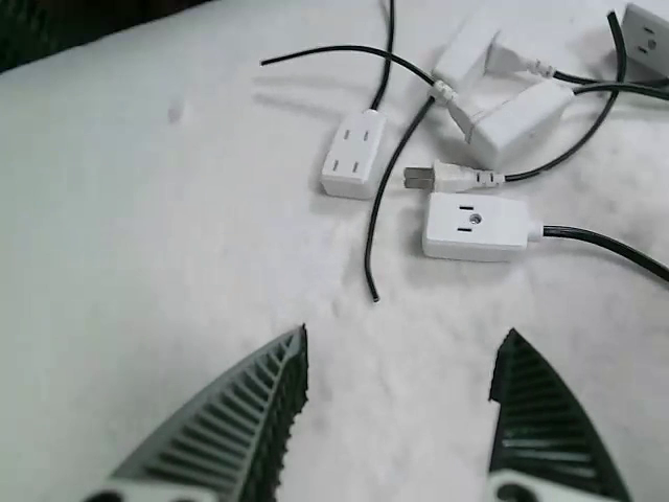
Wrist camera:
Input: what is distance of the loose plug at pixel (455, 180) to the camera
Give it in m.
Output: 0.250m
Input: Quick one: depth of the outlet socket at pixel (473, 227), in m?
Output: 0.229m
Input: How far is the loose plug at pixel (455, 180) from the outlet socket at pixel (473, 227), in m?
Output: 0.033m
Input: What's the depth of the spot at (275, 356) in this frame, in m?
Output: 0.112m
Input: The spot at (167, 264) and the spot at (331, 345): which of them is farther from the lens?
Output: the spot at (167, 264)
